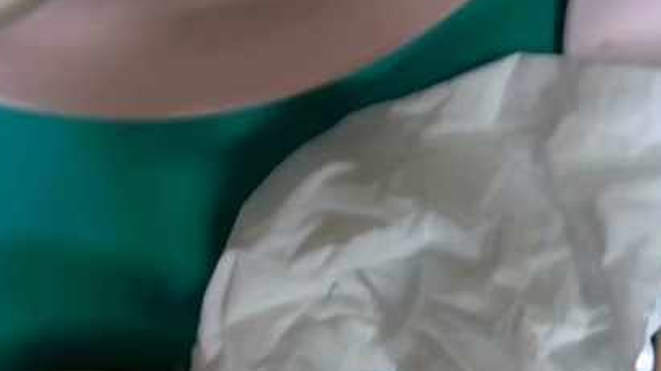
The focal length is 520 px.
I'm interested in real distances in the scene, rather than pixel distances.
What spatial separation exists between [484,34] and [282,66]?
0.046 m

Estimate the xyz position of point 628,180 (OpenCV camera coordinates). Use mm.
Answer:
(55, -1, 91)

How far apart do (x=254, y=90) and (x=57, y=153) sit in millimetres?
59

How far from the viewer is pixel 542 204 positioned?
9.9 centimetres

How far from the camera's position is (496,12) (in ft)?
0.361

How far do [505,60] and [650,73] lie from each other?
26 millimetres

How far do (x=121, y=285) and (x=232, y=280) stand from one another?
1.77 inches

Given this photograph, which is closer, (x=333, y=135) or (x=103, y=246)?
(x=333, y=135)

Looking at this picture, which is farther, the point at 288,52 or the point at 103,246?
the point at 103,246

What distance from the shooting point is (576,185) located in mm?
95

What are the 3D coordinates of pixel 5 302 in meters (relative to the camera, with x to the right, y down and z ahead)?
(-0.087, 0.032, 0.147)

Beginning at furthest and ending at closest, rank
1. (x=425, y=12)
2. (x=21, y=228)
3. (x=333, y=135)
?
(x=21, y=228) > (x=333, y=135) > (x=425, y=12)

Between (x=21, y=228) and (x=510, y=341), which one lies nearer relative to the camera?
(x=510, y=341)

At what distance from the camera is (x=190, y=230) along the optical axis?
0.447 ft

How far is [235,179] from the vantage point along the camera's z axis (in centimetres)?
13.0

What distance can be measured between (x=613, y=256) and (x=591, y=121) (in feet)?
0.085

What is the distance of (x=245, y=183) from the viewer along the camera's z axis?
0.130 metres

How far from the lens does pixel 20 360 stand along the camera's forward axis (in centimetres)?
15.6

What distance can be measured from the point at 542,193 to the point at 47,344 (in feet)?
0.461

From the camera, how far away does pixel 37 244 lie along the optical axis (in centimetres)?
13.9

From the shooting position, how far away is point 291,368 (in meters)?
0.126

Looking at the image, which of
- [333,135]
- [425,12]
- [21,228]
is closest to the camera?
[425,12]

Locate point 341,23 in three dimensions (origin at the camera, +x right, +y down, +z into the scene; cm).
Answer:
(0.2, -2.9, 9.6)
